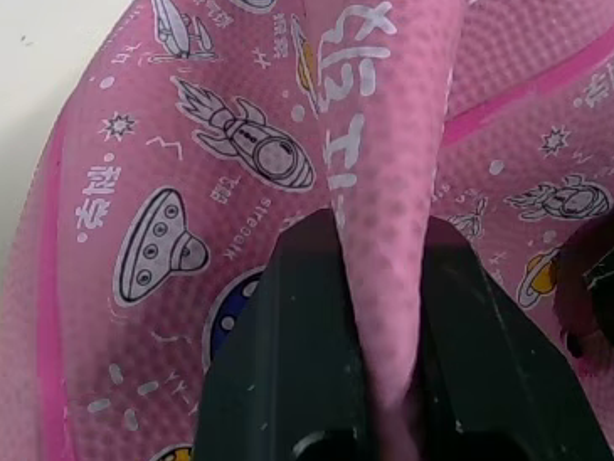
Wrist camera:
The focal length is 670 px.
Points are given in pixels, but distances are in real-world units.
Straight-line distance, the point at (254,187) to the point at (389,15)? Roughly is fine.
About 5cm
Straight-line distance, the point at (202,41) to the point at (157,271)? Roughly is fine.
About 4cm
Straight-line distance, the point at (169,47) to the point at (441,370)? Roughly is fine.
About 8cm
